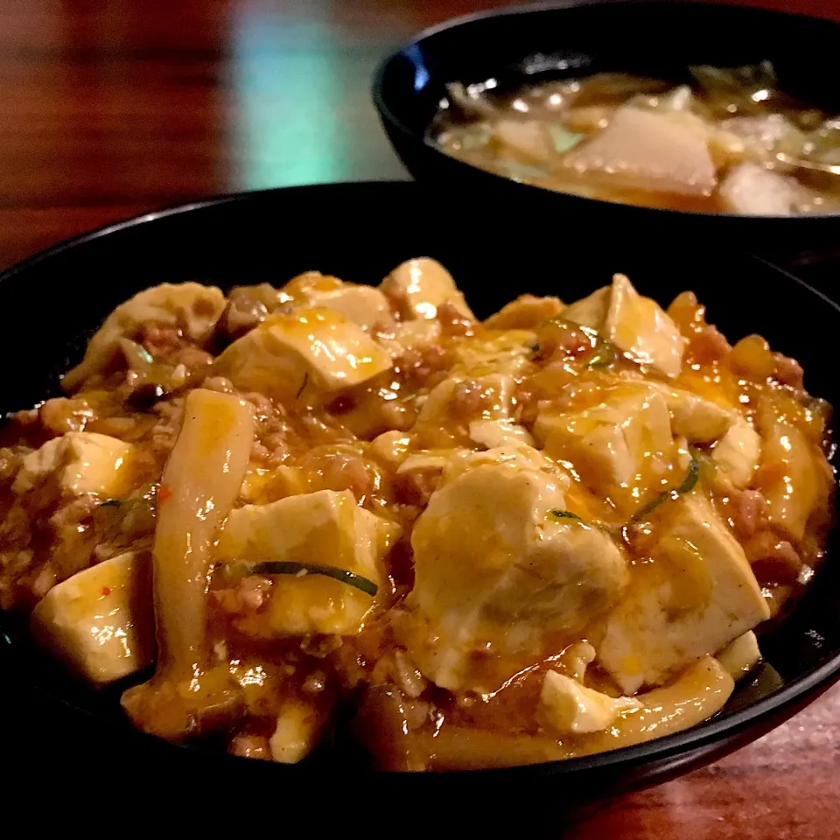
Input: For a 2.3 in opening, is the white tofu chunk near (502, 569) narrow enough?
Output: Yes.
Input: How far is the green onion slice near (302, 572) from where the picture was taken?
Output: 9.4 in.
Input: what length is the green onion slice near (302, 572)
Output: 1.0 in.
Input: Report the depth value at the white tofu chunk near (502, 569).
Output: 9.2 in.
